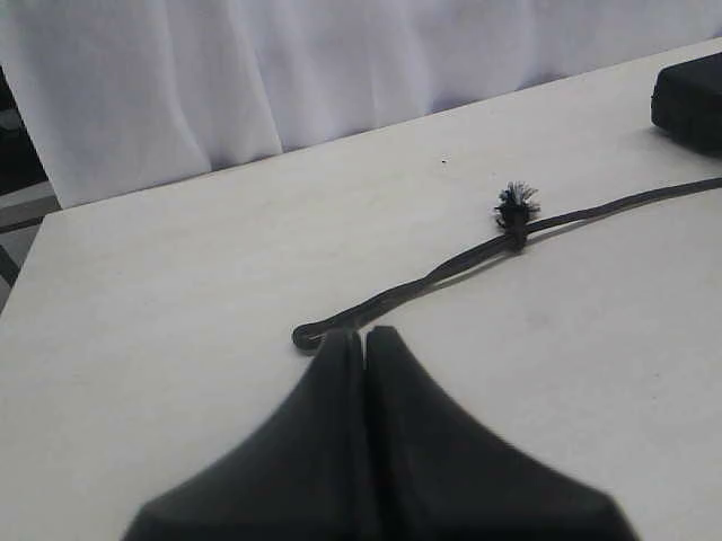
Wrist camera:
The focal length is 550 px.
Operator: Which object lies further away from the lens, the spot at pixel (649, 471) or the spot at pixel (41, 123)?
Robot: spot at pixel (41, 123)
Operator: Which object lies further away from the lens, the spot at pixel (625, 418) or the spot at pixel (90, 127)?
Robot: spot at pixel (90, 127)
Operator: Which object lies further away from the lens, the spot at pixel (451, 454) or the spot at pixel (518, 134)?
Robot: spot at pixel (518, 134)
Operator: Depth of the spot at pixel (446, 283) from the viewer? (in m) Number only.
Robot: 0.41
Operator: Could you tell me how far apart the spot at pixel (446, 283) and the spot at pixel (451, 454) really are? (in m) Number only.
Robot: 0.34
